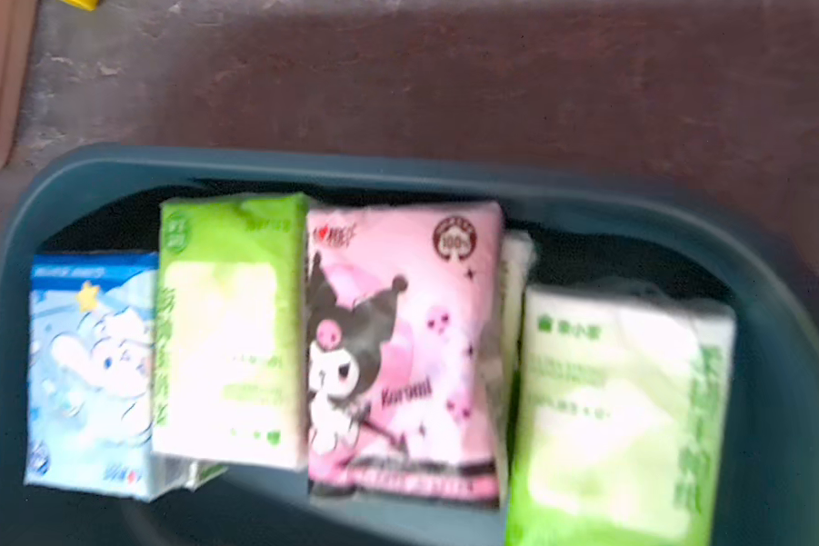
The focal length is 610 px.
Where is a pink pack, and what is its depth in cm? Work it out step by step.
Position in the image: (404, 263)
Edges: (307, 351), (478, 353)
Span in pixels = sqrt((478 - 307)^2 + (353 - 351)^2) = 171 px
Physical span: about 4.6 cm
Depth = focal length * physical span / span in pixels = 610 * 4.6 / 171 = 16.4 cm
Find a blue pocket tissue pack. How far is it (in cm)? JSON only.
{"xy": [90, 370], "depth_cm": 19.7}
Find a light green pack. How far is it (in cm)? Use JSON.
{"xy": [623, 396], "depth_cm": 16.1}
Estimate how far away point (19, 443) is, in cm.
21.7
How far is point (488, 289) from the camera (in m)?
0.152
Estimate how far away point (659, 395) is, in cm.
15.8
